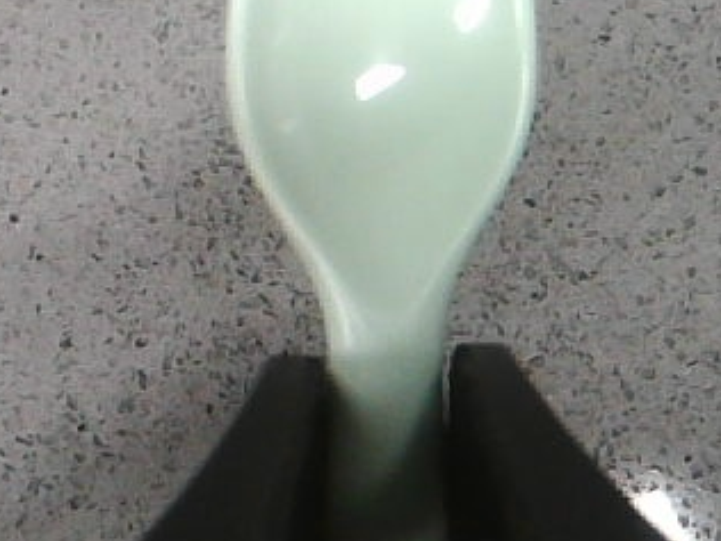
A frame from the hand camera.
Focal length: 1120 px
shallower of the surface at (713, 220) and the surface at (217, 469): the surface at (217, 469)
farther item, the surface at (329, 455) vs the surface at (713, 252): the surface at (713, 252)
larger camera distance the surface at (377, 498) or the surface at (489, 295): the surface at (489, 295)
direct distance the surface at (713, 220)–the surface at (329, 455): 18.8 cm
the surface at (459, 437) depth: 10.6 cm
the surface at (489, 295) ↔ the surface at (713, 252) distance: 5.5 cm
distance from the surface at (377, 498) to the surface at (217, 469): 2.6 cm
